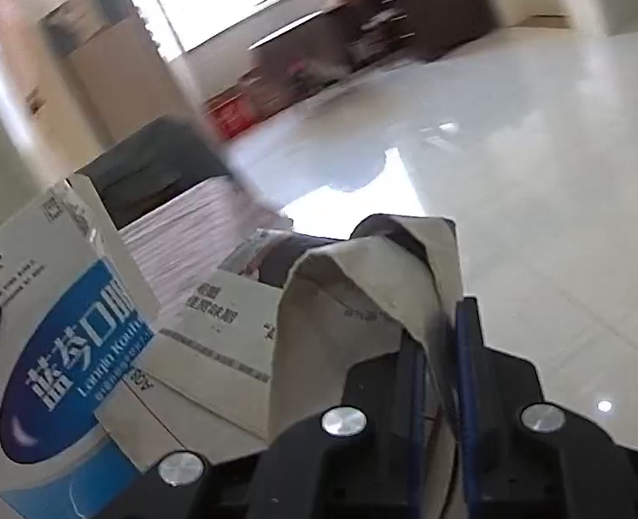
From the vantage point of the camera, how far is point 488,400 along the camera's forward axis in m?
0.086

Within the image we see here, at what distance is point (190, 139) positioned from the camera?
4.258 feet

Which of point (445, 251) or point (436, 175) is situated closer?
point (445, 251)

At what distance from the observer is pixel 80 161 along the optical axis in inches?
126.05

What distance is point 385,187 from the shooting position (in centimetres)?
229.2

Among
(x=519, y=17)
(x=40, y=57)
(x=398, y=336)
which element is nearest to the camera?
(x=398, y=336)

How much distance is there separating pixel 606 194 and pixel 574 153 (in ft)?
1.141

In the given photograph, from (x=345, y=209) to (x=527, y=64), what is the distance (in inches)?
57.20

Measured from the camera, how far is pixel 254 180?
3.369m

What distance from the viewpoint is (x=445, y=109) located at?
2.725 metres

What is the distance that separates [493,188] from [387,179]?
635 millimetres

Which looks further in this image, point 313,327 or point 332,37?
point 332,37

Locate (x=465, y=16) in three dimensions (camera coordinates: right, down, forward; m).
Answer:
(1.090, -1.870, 3.632)

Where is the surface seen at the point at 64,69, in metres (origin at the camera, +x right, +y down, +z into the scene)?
(-1.994, -1.313, 3.464)

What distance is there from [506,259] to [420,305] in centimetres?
143.3

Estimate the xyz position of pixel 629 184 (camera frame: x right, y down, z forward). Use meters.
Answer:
(0.948, -0.215, 1.400)

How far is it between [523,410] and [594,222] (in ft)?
4.888

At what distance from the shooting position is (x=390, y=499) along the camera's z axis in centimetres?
7.0

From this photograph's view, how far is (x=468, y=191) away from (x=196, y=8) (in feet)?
12.592

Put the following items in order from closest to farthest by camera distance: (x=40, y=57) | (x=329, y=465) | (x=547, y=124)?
(x=329, y=465)
(x=547, y=124)
(x=40, y=57)

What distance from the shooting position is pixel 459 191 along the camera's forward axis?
193.9cm

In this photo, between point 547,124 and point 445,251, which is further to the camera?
point 547,124

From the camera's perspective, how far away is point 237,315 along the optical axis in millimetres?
178
